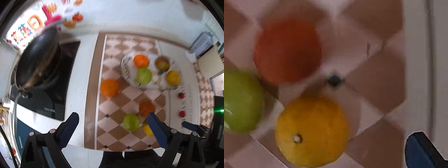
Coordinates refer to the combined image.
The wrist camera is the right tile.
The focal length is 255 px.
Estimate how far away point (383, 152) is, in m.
0.20
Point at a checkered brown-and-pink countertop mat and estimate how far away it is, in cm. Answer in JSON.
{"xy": [370, 15], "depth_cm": 21.0}
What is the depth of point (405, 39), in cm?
20.0
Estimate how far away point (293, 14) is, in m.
0.23
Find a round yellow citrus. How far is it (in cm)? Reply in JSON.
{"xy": [311, 131], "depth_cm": 17.1}
